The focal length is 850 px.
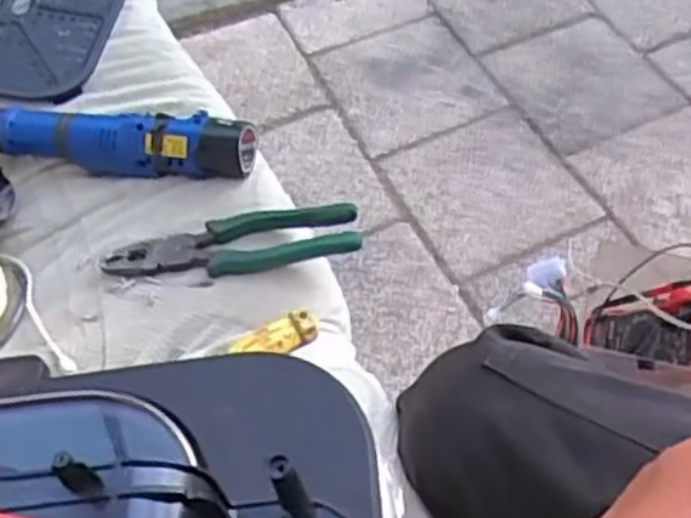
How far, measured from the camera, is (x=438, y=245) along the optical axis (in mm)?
1144

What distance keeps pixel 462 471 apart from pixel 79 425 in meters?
0.209

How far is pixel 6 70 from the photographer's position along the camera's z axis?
0.796 meters

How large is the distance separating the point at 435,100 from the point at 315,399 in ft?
3.073

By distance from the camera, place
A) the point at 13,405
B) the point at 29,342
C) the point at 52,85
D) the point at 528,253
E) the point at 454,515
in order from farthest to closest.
the point at 528,253 → the point at 52,85 → the point at 29,342 → the point at 454,515 → the point at 13,405

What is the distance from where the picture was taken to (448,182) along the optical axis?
3.912ft

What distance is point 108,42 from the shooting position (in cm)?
81.8

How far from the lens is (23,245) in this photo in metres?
0.726

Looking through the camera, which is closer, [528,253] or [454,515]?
[454,515]

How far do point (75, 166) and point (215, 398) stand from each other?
1.327 feet

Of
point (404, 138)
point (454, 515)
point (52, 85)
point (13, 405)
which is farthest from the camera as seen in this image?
point (404, 138)

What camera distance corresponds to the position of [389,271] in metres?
1.118

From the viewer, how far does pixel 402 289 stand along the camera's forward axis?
1103 mm

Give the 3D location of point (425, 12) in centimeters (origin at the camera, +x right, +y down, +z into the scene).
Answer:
(13.3, -40.6, 136.9)

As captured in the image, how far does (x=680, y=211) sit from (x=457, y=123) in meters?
0.344

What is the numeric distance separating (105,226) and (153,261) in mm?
66

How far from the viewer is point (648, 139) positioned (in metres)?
1.226

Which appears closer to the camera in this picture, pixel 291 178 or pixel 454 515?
pixel 454 515

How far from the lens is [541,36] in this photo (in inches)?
53.27

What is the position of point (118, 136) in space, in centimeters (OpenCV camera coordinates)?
(-18.8, -10.2, 71.4)

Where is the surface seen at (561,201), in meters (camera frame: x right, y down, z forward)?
(0.300, -0.081, 1.159)

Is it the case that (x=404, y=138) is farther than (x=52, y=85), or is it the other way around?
(x=404, y=138)

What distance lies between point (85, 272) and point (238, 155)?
153 millimetres
